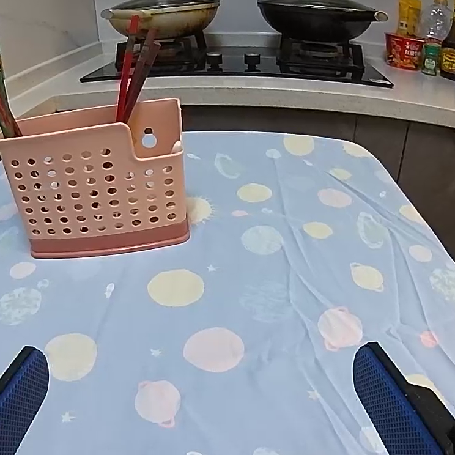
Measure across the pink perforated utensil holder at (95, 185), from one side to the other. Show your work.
Physical size: about 15.9 cm
Edges: (86, 108), (104, 254)
Apparent size = sqrt((104 - 86)^2 + (254 - 108)^2) = 147 px
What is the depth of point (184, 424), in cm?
24.8
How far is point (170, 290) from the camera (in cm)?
35.7
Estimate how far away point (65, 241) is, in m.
0.393
